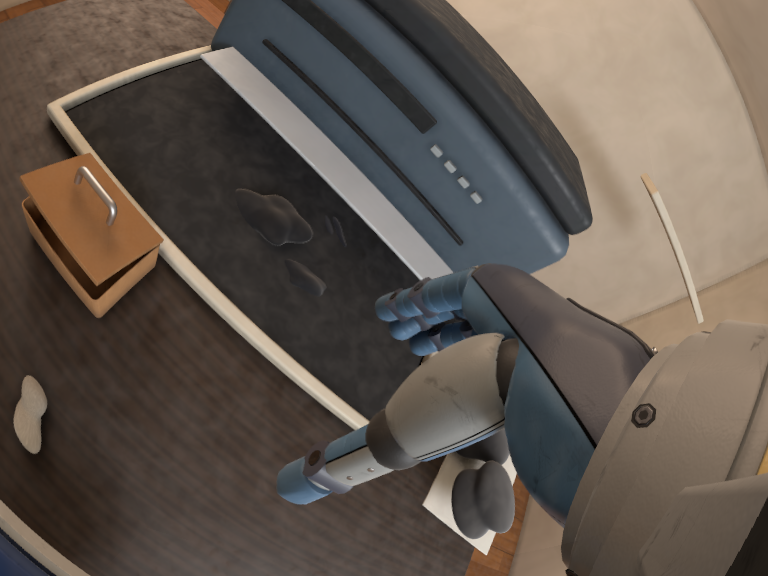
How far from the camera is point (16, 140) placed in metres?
0.406

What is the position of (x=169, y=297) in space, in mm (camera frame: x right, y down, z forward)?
(-401, 18, 578)

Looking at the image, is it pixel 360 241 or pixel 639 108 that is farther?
pixel 639 108

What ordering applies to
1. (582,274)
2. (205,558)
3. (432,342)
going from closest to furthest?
(432,342) < (205,558) < (582,274)

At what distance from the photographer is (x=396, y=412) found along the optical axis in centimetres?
8.7

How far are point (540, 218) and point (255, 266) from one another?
0.678m

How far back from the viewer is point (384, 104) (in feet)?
2.518

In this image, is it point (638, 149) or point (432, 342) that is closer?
point (432, 342)

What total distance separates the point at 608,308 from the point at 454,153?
106.21 inches

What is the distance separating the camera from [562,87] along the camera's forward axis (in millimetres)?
1817

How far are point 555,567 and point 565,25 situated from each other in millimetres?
3413

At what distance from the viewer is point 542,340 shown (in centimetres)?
7.0

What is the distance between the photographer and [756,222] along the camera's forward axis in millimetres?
1590

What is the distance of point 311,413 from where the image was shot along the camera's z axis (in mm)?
683

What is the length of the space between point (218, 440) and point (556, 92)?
2464 mm

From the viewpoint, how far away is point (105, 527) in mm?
345

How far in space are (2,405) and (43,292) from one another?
21.1 centimetres

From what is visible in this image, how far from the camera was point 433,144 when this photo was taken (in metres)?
0.791

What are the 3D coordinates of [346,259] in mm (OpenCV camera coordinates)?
(-94, -71, 877)

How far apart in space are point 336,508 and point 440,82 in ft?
3.124

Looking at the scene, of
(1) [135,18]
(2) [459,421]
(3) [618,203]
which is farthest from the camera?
(3) [618,203]

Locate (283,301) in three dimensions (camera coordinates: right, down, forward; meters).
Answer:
(-0.210, 0.028, 0.718)

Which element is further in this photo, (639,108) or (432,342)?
(639,108)
